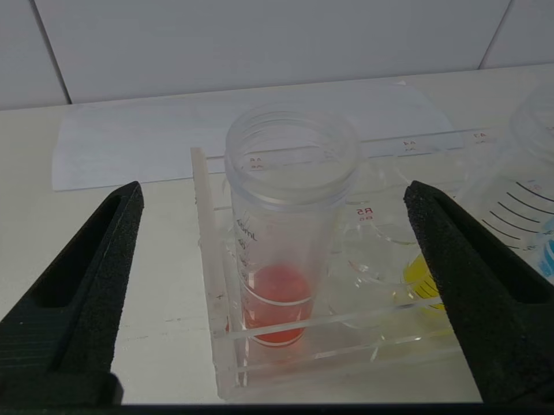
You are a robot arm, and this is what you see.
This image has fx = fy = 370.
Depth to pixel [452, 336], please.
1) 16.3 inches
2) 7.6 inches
2)
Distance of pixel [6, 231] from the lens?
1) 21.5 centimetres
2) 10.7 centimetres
1)
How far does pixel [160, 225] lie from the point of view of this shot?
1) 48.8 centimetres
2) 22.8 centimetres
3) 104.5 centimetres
2)
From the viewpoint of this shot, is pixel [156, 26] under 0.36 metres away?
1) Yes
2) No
1)
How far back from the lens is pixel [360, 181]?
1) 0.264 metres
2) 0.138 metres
1)
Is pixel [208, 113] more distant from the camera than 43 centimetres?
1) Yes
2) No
2)
